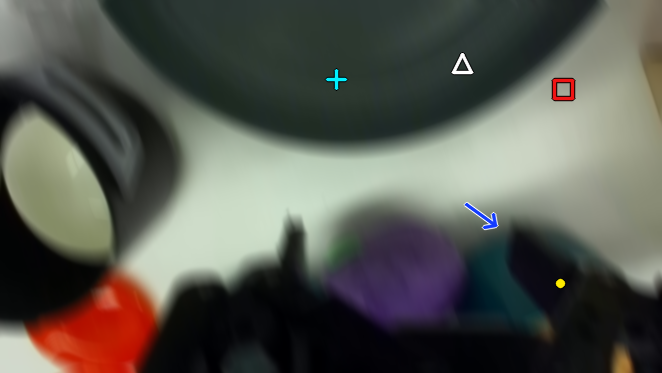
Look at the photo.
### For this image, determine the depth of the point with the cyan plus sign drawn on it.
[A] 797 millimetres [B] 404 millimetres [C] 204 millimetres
C

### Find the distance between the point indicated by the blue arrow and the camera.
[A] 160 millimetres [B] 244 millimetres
B

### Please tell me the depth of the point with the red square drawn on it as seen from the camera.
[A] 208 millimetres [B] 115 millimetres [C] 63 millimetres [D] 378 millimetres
A

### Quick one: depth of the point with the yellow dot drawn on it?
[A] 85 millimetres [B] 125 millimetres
B

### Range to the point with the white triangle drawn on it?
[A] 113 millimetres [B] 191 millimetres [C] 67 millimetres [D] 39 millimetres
B

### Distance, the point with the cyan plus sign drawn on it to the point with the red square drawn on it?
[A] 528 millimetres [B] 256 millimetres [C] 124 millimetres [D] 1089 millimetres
C

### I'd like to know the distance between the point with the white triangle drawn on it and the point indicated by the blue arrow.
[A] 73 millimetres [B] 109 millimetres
B

